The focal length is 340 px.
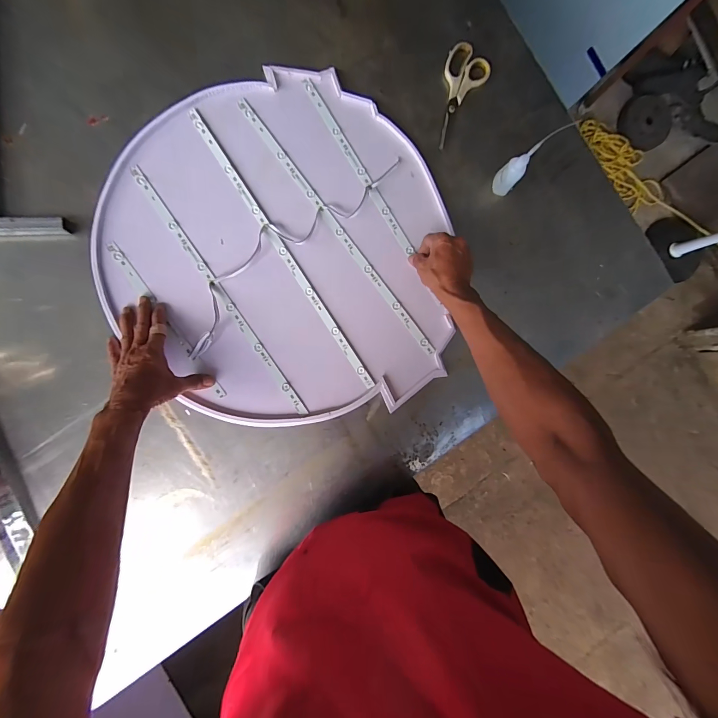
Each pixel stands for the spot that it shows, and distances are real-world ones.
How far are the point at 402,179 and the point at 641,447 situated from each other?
1.665 meters

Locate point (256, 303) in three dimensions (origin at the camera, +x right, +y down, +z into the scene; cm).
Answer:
(-16.4, -8.8, 55.2)

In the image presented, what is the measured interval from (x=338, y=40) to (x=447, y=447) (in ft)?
2.347

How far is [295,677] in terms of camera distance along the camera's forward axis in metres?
0.279

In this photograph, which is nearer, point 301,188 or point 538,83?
point 301,188

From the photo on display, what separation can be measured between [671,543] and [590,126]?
1.915m

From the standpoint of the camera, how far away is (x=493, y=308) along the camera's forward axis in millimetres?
650

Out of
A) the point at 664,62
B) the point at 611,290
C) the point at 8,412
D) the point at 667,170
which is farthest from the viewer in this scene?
the point at 667,170

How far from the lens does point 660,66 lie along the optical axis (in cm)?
150.9

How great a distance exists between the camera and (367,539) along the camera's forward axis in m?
0.369

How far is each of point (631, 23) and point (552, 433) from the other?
1.576 metres

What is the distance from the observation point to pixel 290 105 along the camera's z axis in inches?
22.15

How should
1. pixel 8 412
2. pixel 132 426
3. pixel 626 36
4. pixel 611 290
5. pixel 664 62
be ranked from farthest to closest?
pixel 664 62, pixel 626 36, pixel 611 290, pixel 8 412, pixel 132 426

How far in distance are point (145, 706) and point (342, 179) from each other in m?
0.897

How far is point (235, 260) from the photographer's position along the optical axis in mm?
546

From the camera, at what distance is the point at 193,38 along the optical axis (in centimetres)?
54.8

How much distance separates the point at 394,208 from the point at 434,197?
7.4 centimetres

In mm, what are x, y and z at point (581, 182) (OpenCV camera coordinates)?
(405, -321, 627)

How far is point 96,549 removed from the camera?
31.7 centimetres

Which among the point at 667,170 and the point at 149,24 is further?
the point at 667,170

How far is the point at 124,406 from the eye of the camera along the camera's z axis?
423 millimetres

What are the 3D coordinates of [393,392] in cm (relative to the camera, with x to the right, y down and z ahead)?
(5.8, 5.6, 57.1)

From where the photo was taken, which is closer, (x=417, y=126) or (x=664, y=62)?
(x=417, y=126)
